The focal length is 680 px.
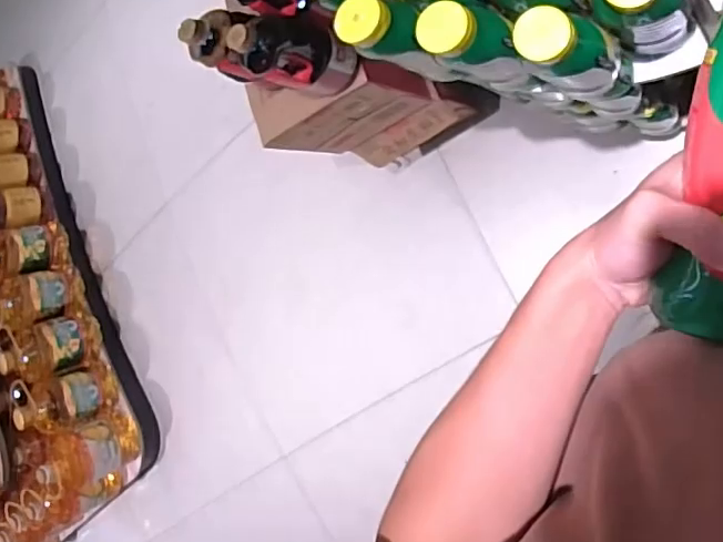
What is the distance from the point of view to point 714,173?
30.0cm

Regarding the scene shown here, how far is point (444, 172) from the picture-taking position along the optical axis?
5.393 ft

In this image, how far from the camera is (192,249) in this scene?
219.9 cm

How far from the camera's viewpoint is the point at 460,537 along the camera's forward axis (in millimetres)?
375

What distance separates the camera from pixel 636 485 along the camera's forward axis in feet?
0.899

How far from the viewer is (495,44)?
67.3 centimetres

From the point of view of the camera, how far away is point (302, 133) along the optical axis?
125.4 centimetres

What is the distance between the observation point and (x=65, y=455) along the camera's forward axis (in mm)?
2163

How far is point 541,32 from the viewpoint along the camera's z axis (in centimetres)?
59.0
